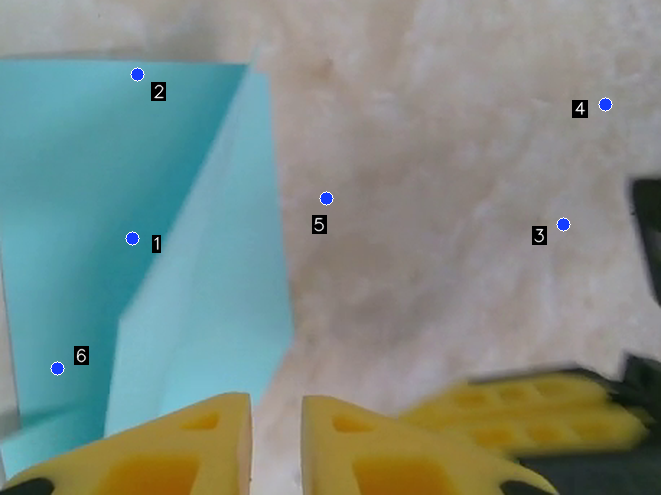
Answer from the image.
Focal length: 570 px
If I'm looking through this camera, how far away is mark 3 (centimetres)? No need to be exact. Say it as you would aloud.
thirty-four centimetres
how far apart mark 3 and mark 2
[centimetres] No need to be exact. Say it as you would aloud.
twenty-seven centimetres
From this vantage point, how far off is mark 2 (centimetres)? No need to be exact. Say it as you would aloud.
sixteen centimetres
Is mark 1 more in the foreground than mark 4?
yes
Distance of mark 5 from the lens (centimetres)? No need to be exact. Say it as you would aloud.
twenty-two centimetres
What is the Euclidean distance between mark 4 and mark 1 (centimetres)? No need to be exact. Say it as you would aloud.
thirty-three centimetres
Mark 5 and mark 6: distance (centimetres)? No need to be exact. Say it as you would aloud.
eleven centimetres
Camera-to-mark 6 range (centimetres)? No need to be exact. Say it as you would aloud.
fifteen centimetres
